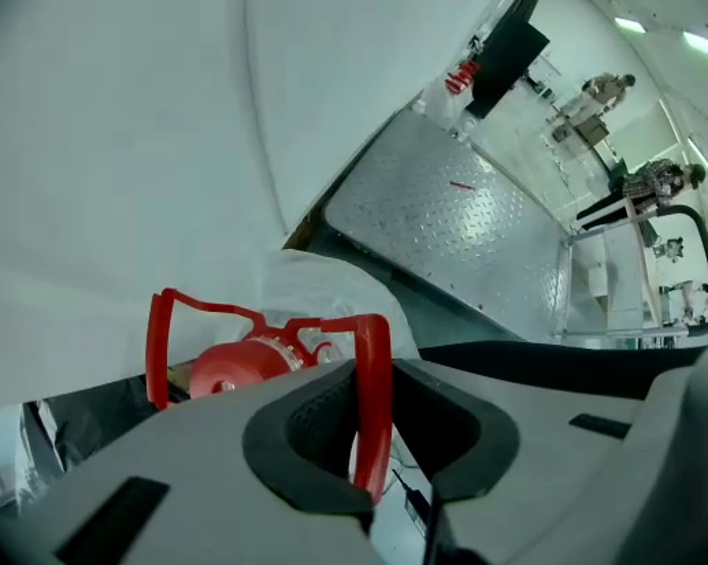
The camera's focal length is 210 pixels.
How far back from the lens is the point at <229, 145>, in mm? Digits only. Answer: 202
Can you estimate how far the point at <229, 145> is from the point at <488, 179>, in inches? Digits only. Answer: 34.7
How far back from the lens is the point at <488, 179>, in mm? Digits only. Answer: 677
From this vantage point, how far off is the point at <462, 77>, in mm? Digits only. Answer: 854
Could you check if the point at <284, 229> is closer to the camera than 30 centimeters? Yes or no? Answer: No.
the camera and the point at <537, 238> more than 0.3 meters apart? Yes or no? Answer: Yes.
